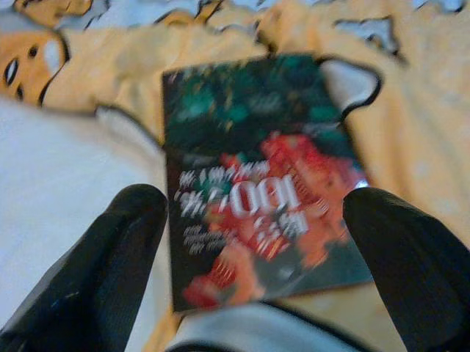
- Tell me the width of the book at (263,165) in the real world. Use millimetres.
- roughly 138 millimetres
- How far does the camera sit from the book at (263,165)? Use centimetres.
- roughly 21.8 centimetres
